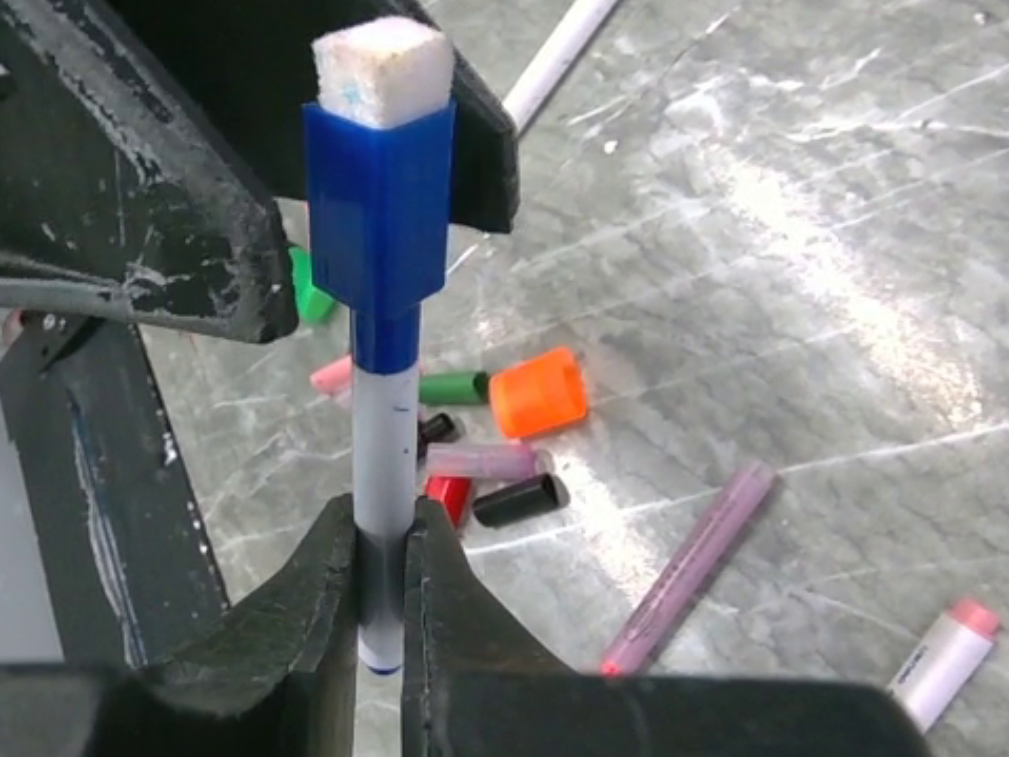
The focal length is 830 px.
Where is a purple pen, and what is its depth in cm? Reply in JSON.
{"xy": [449, 460], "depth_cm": 30.8}
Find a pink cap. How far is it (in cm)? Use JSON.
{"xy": [970, 610], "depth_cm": 21.8}
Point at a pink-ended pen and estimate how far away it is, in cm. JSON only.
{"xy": [729, 513], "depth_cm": 26.0}
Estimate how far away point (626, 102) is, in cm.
32.0
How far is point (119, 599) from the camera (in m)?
0.428
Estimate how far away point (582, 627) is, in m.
0.285
